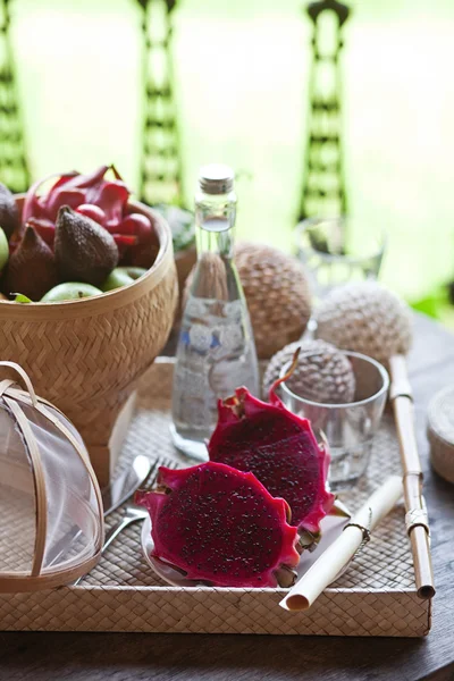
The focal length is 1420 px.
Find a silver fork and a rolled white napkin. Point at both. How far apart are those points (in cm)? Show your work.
Silver fork: pixel (133, 510), depth ~ 104.7 cm
Rolled white napkin: pixel (343, 546), depth ~ 96.8 cm
Gap in the image plane ~ 14.9 cm
Depth gap = 104.7 - 96.8 = 7.9 cm
Distance = sqrt(gap in the image plane**2 + depth gap**2) = sqrt(14.9**2 + 7.9**2) = 16.9 cm
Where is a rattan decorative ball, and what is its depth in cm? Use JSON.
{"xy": [272, 295], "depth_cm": 120.0}
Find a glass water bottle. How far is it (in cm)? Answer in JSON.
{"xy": [212, 321], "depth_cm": 110.7}
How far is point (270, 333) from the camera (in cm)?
120.8
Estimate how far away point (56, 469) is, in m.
0.950
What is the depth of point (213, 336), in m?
1.109
